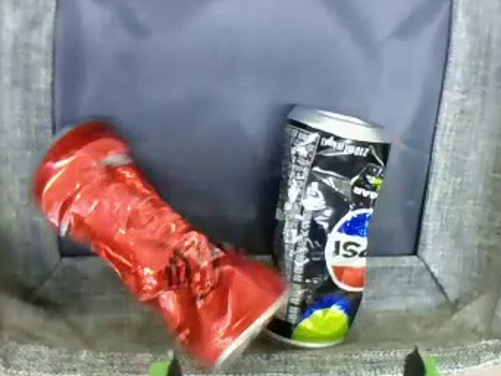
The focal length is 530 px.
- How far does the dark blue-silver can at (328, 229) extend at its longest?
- 11.3 cm.
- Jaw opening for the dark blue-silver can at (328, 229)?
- 4.4 cm.
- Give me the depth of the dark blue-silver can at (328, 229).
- 24.5 cm.
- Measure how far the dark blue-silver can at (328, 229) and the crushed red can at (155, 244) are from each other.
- 8.0 cm.
